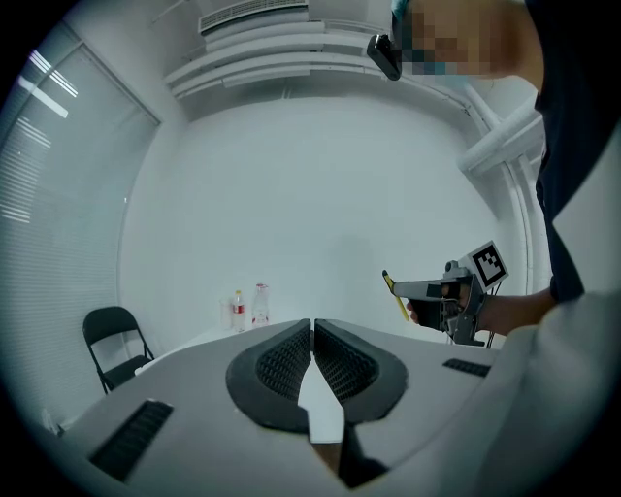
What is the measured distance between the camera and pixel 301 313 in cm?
79.1

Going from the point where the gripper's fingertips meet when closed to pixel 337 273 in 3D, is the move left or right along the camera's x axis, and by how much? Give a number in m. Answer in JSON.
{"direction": "right", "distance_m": 0.139}

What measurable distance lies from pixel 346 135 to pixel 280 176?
24.28 inches

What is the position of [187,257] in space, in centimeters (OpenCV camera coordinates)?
(-86.1, 6.9, 84.2)

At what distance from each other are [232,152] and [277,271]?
992 mm

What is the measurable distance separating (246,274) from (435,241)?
125.0 cm

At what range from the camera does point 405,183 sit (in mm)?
885

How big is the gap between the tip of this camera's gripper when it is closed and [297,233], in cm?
75.8

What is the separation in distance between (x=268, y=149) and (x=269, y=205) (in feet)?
1.57

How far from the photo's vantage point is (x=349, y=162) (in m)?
0.91

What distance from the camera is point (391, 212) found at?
85.7 cm

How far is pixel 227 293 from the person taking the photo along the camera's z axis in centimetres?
80.5

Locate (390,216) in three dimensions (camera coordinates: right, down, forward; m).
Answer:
(0.503, -0.197, 0.853)

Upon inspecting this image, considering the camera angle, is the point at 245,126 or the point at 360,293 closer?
the point at 360,293

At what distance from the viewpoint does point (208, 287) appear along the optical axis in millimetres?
812

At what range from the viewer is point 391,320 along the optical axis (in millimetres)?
773

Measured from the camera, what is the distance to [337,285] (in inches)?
31.78

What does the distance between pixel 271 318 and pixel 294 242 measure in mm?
472

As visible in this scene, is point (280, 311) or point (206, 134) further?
point (206, 134)

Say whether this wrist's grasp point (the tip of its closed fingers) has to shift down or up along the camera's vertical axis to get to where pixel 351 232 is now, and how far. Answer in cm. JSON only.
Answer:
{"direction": "up", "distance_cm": 14.5}

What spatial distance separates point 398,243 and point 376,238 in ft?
0.48

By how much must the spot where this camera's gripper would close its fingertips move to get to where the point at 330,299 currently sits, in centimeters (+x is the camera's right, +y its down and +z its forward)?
(10.0, 23.9, 68.8)

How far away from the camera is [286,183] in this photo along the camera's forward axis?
0.90m

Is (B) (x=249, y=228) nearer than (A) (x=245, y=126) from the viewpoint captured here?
Yes

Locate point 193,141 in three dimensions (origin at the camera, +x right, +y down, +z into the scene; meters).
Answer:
(-1.148, -1.043, 1.004)
